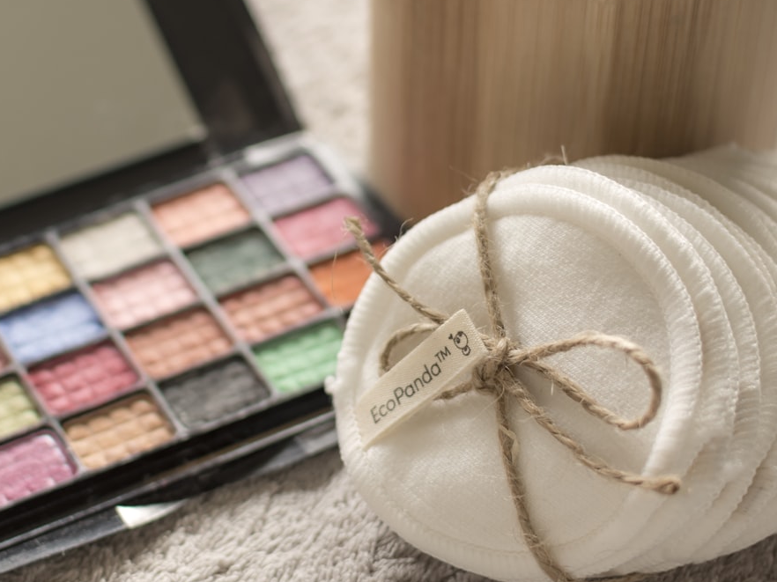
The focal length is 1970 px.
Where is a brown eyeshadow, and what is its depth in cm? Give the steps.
Location: (118, 431)
Opposite edges: (70, 445), (166, 418)
Size in pixels = √((166 − 70)² + (445 − 418)²) = 100 px
Real size ≈ 2.2 cm
Depth = focal length × real size / size in pixels = 1970 × 2.2 / 100 = 43.3 cm
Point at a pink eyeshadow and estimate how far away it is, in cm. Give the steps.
Location: (82, 378)
Opposite edges: (35, 389), (130, 366)
Size in pixels = √((130 − 35)² + (389 − 366)²) = 98 px
Real size ≈ 2.2 cm
Depth = focal length × real size / size in pixels = 1970 × 2.2 / 98 = 44.2 cm
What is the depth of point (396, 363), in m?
0.392
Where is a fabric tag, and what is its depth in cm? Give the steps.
Location: (418, 376)
Opposite edges: (360, 430), (475, 327)
Size in pixels = √((475 − 360)² + (430 − 327)²) = 154 px
Real size ≈ 3.0 cm
Depth = focal length × real size / size in pixels = 1970 × 3.0 / 154 = 38.4 cm
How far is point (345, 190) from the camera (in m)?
0.479
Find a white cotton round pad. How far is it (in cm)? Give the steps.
Location: (540, 304)
Opposite edges: (469, 568), (586, 198)
Size in pixels = √((586 − 469)² + (568 − 198)²) = 388 px
Real size ≈ 7.4 cm
Depth = focal length × real size / size in pixels = 1970 × 7.4 / 388 = 37.6 cm
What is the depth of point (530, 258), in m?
0.385
